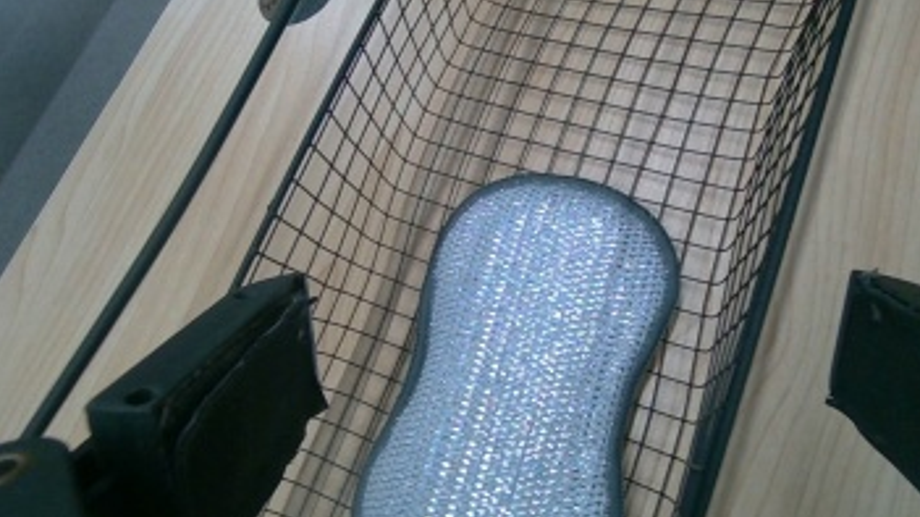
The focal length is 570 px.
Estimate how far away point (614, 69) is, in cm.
25.8
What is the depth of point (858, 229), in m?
0.213
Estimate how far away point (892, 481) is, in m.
0.189
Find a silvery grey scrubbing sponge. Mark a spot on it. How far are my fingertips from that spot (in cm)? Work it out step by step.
Where the fingertips would meet: pixel (559, 300), depth ≈ 11.4 cm
Silvery grey scrubbing sponge: pixel (533, 381), depth ≈ 20.2 cm
Forward = object depth - fingertip depth = 20.2 - 11.4 = 8.8 cm
Right of the fingertips ≈ -0.2 cm
Down from the fingertips ≈ 3.5 cm
Total distance = sqrt(forward^2 + right^2 + down^2) = sqrt(8.8^2 + (-0.2)^2 + 3.5^2) = 9.5 cm
